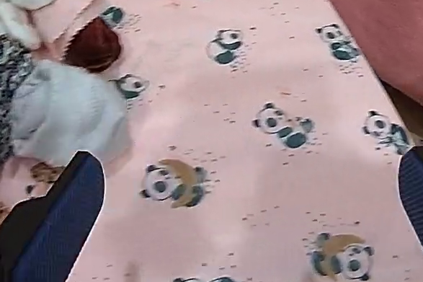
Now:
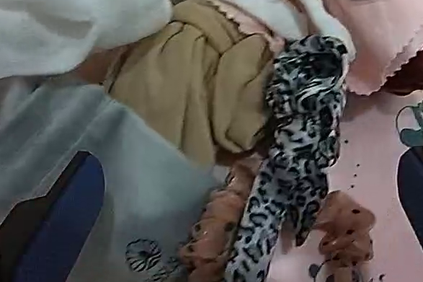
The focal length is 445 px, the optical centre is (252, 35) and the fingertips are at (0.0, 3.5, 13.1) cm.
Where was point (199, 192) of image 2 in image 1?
out of view
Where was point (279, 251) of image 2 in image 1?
[9, 174]
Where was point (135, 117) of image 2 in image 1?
out of view
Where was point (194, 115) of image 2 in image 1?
out of view
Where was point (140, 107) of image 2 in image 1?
out of view
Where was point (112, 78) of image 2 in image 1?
out of view
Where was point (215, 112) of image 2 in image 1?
out of view
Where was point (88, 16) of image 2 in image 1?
out of view
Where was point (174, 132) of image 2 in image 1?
out of view
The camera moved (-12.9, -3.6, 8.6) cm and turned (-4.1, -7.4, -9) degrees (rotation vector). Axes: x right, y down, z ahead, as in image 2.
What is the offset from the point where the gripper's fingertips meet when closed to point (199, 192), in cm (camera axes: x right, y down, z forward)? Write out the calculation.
Same point in image 1: out of view, so can't triangulate
Estimated depth ≈ 14.3 cm
Right of the camera ≈ -1.8 cm
Down from the camera ≈ 5.3 cm
Offset = (right, down, depth) - fingertips = (-1.8, 5.3, 14.3) - (0.0, 3.5, 13.1) = (-1.8, 1.8, 1.2) cm
Would closing now pinch that exact spot? no
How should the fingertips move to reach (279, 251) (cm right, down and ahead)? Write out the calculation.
Same point in image 1: (9, 174)
Lens distortion: too large to triangulate
Estimated depth ≈ 15.0 cm
Right of the camera ≈ 1.0 cm
Down from the camera ≈ 8.0 cm
Offset = (right, down, depth) - fingertips = (1.0, 8.0, 15.0) - (0.0, 3.5, 13.1) = (1.0, 4.5, 1.9) cm
Would closing now pinch that exact spot? no
